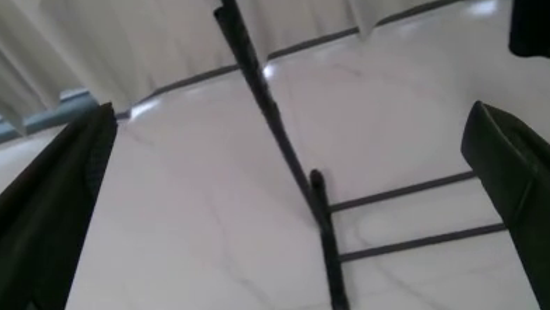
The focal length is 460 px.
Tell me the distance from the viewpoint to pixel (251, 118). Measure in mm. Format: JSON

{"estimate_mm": 1534}

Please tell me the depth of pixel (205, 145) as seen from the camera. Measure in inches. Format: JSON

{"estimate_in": 59.7}

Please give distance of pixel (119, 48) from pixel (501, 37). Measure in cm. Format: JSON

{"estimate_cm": 126.1}

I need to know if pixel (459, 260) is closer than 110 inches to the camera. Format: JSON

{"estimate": true}

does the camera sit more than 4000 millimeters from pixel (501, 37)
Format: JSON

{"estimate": false}

